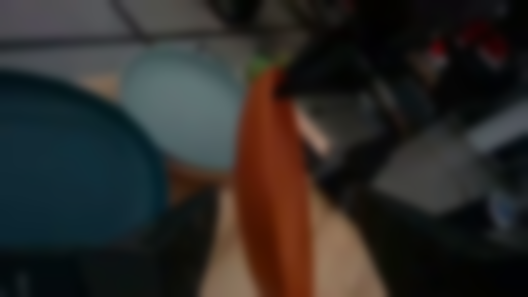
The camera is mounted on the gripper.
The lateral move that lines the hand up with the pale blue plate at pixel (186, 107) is eleven centimetres to the left.
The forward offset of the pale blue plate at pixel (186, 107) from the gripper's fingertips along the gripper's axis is twenty-two centimetres.
